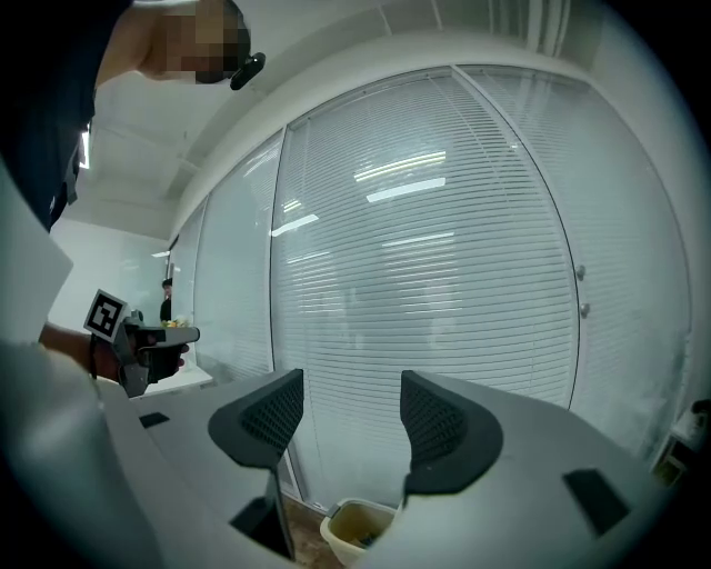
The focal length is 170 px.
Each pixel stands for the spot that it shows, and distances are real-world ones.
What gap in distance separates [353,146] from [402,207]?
1.196ft

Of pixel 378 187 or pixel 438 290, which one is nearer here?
pixel 438 290

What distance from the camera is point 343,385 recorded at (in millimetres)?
485

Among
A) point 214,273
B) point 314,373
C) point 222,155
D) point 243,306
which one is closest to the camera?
point 314,373

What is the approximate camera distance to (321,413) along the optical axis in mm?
513

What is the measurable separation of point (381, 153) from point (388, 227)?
0.294m

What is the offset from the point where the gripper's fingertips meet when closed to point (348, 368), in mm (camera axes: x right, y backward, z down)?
(-18, -376, 207)

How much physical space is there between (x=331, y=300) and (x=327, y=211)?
314 mm

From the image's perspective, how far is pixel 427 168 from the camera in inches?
17.07

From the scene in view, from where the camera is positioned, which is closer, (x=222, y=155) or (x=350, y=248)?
(x=350, y=248)

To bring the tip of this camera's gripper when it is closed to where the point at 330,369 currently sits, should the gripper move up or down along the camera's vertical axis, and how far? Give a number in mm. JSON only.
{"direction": "down", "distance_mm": 226}

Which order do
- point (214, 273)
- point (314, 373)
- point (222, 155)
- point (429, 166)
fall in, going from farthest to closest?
point (222, 155) → point (214, 273) → point (314, 373) → point (429, 166)

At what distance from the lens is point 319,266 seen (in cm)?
55.8

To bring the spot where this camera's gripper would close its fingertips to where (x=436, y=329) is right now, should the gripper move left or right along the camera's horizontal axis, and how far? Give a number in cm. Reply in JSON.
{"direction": "right", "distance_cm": 20.8}

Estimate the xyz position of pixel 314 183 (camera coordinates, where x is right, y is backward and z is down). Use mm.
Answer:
(-166, -608, -402)

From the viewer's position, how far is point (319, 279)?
0.553m

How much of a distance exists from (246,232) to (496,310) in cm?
105.2

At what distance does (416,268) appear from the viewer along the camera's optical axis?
1.405ft

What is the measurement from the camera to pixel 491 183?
0.353 m

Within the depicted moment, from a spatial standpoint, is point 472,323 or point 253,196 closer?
point 472,323

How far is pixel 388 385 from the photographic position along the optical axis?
427mm

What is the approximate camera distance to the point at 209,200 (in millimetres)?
1062

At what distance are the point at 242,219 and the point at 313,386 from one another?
0.893 m

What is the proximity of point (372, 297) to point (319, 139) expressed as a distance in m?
0.770

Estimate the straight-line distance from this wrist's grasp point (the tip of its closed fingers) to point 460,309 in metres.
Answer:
0.374

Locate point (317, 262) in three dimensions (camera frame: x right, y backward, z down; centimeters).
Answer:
(-13.4, -56.3, -7.1)

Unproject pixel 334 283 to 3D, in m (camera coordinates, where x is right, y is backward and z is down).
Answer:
(-0.067, -0.527, 0.001)
